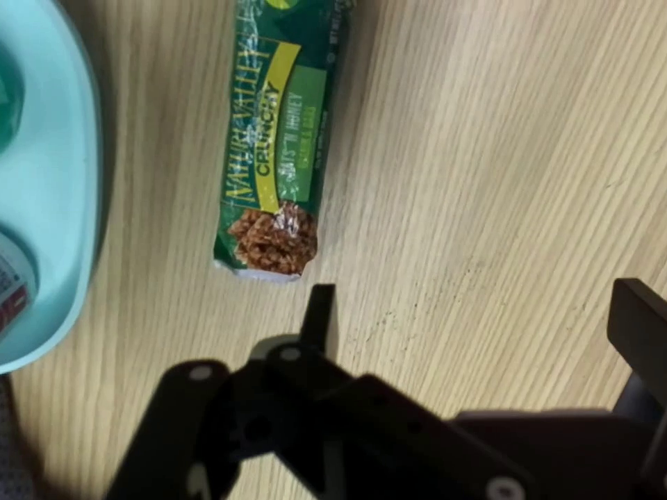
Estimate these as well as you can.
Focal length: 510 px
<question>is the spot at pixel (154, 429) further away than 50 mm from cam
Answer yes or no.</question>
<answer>yes</answer>
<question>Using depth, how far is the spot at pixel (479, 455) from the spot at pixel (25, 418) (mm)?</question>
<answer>280</answer>
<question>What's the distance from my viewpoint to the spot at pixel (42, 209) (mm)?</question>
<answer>232</answer>
